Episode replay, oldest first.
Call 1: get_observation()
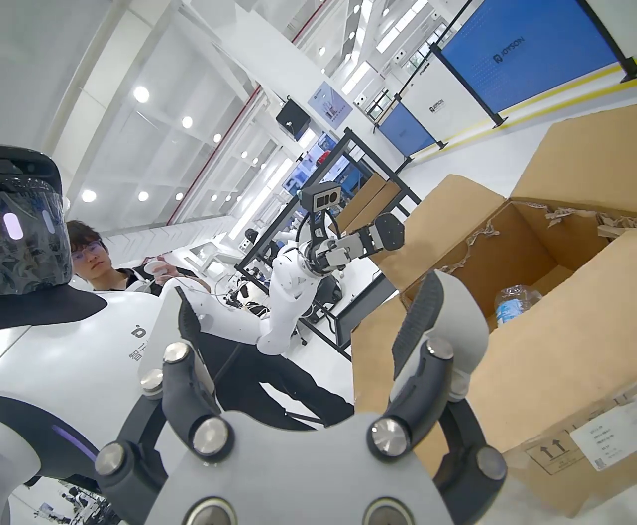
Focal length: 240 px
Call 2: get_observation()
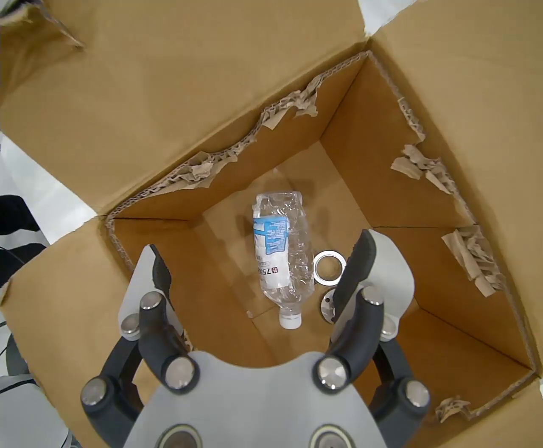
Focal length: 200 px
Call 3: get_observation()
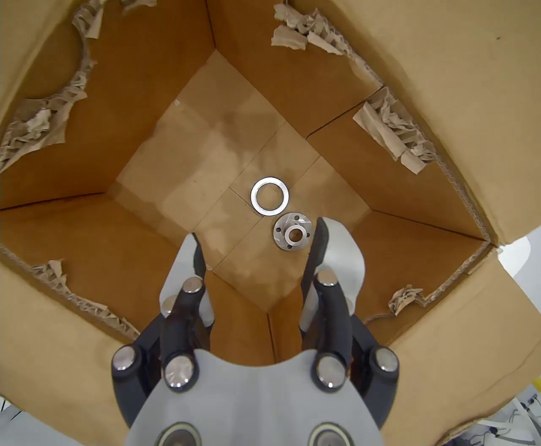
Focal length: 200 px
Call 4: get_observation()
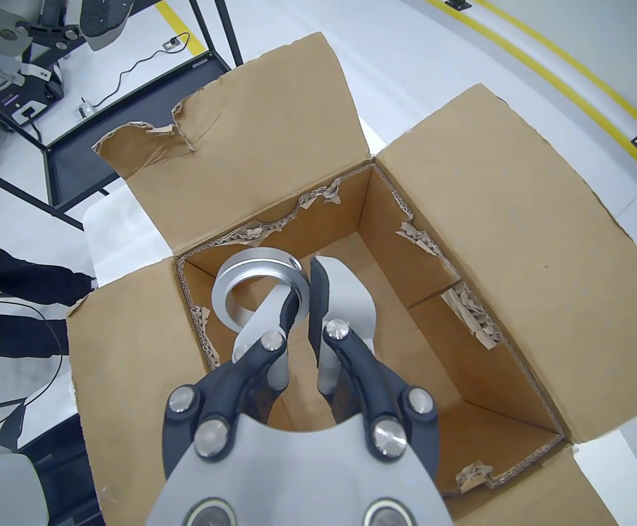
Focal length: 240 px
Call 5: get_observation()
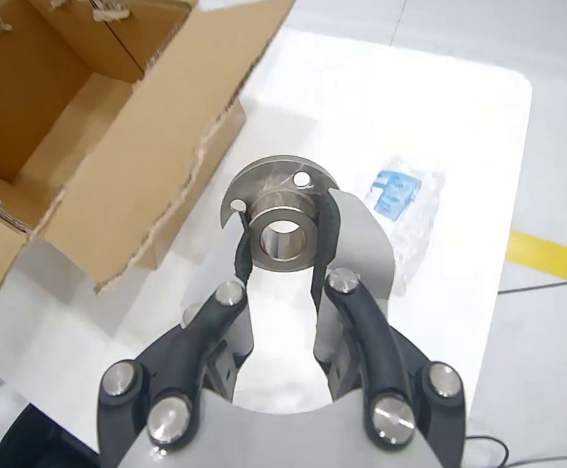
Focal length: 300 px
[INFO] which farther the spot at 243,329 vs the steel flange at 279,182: the steel flange at 279,182
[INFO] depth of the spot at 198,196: 37.9 cm
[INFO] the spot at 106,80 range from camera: 46.5 cm
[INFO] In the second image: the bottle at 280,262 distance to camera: 24.8 cm
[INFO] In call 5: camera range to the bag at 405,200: 27.9 cm
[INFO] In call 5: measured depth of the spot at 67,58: 43.5 cm
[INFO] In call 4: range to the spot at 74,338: 21.8 cm
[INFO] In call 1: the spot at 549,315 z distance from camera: 21.9 cm
